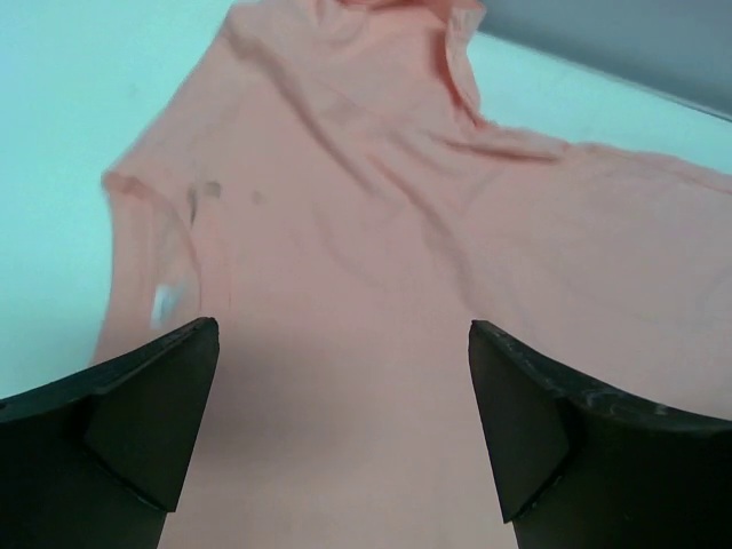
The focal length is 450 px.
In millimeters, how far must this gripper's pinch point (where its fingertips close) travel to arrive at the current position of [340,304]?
196

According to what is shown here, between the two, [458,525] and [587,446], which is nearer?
[587,446]

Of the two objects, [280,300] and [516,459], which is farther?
[280,300]

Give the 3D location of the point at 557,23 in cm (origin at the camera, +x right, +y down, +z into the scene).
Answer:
(17.5, -22.4, 38.9)

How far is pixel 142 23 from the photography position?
313mm

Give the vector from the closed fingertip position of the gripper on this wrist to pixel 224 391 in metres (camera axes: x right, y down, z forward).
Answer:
(-0.089, 0.063, 0.168)

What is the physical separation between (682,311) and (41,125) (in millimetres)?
571

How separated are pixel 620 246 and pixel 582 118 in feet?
0.415

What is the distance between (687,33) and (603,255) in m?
0.199

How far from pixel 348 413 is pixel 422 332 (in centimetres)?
8.7

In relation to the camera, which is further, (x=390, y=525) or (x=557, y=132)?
(x=557, y=132)

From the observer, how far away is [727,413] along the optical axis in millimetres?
457

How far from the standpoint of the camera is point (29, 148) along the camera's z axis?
0.290m

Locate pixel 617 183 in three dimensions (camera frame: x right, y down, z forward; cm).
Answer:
(24.9, -9.1, 42.7)

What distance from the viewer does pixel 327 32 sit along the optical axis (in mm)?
351

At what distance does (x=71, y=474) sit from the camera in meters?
0.075

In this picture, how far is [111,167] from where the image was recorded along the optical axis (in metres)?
0.304

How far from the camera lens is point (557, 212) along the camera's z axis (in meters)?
0.406

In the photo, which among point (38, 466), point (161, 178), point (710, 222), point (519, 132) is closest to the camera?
point (38, 466)

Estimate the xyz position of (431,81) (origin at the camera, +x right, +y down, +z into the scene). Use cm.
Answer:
(6.2, -16.5, 37.5)

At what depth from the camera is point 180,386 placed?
0.392 feet

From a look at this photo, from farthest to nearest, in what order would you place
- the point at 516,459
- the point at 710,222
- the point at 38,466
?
1. the point at 710,222
2. the point at 516,459
3. the point at 38,466

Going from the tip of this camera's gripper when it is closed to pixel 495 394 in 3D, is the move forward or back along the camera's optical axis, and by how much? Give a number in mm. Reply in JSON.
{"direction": "back", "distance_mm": 30}

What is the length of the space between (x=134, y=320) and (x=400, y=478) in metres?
0.232

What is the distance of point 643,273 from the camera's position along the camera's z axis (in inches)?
17.02

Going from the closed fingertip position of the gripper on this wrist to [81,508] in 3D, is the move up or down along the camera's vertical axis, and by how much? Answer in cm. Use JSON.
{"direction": "down", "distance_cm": 2.4}
